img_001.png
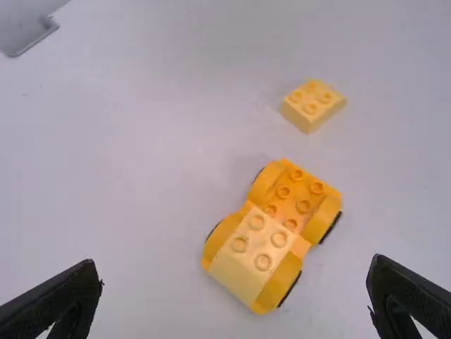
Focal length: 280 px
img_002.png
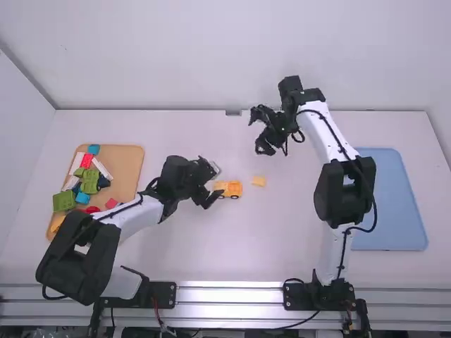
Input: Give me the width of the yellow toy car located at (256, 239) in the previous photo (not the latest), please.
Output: 2 in
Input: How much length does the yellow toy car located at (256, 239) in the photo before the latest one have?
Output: 4 in
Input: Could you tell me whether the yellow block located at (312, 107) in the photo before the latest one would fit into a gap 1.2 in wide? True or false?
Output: False
